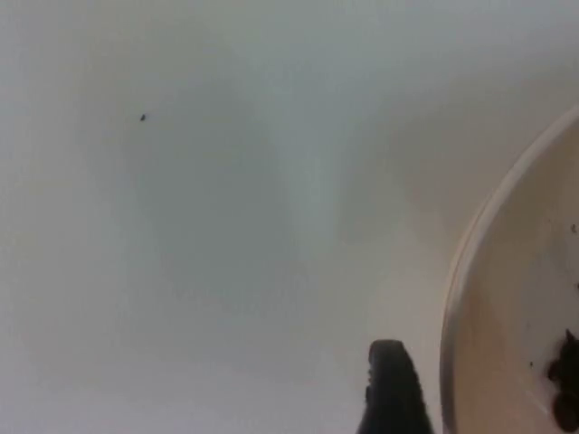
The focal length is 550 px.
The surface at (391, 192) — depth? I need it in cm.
19.0 cm
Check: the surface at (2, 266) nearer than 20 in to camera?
yep
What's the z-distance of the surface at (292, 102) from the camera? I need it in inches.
7.5 in
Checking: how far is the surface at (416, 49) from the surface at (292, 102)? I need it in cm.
4.5 cm
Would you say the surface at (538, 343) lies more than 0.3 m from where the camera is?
nope
